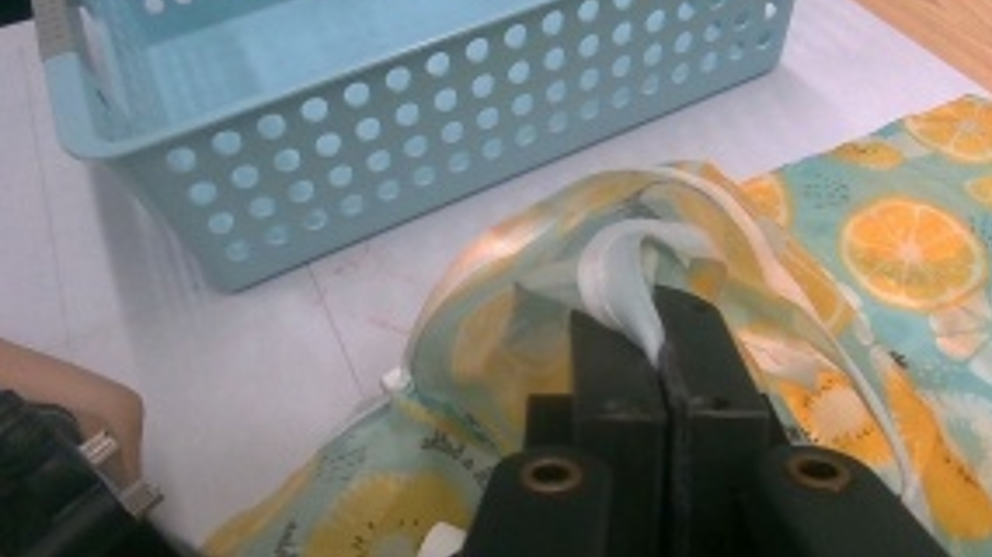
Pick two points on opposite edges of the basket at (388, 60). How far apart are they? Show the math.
Physical span ≈ 25.8 cm
Edge pixels: (50, 90), (722, 90)
Apparent span = 722 - 50 = 672 px
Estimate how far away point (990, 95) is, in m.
0.330
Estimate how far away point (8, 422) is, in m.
0.122
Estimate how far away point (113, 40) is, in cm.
32.7
